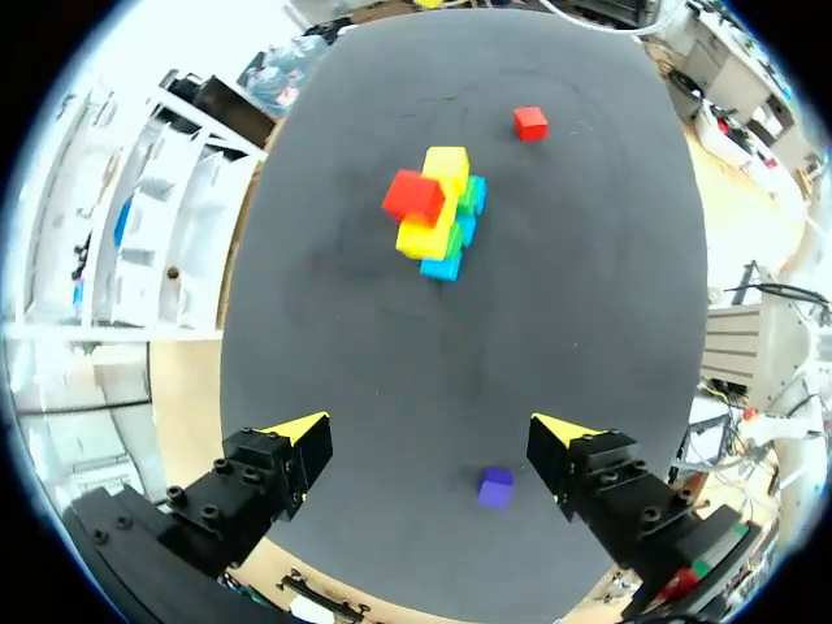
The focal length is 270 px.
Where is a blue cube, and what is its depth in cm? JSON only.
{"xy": [440, 269], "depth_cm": 24.9}
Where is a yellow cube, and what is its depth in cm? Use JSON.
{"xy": [446, 163], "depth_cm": 19.1}
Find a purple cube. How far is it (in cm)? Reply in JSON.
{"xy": [495, 488], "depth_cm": 22.5}
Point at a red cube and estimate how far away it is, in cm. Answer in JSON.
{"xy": [529, 120], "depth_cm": 23.2}
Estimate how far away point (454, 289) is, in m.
0.275
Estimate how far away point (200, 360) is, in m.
1.400
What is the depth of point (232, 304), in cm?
36.1
